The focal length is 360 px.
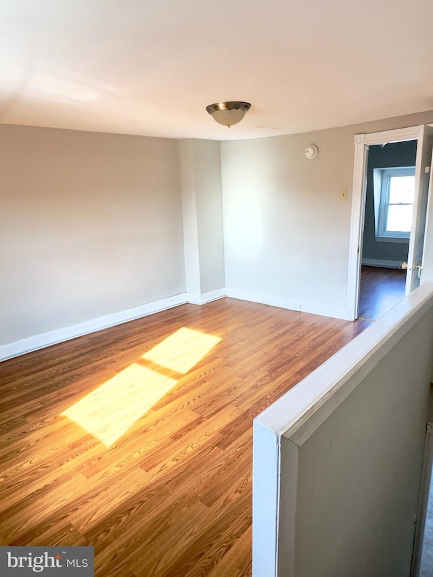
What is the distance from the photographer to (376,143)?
146 inches

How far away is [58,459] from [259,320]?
272 cm

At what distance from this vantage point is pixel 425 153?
2.93m

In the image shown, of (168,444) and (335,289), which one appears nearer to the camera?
(168,444)

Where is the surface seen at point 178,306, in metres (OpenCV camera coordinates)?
(-0.52, 0.25, 5.02)

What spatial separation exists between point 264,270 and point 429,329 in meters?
2.93

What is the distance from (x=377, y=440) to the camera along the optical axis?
1.44 m

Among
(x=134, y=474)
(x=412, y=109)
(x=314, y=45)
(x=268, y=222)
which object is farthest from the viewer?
(x=268, y=222)

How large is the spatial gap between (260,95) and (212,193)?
250cm

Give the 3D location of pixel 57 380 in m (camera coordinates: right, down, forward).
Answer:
(-1.36, 0.79, 3.09)

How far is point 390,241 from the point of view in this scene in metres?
7.28

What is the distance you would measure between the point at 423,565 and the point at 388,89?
3.68 metres

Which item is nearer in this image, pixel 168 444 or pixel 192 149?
pixel 168 444

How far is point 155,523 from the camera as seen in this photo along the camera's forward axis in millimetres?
1736

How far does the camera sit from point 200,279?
16.5 feet

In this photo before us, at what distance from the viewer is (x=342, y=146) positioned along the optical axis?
391 cm

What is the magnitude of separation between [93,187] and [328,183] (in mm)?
2612

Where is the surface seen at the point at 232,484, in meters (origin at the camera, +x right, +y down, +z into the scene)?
(0.09, 1.06, 1.96)

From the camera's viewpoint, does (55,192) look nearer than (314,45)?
No

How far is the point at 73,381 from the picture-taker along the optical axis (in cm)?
307

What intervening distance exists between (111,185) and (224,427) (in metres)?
2.94

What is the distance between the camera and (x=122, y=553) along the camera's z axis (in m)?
1.59

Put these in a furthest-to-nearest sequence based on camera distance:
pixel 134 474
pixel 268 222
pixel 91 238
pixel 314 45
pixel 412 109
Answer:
pixel 268 222
pixel 91 238
pixel 412 109
pixel 134 474
pixel 314 45
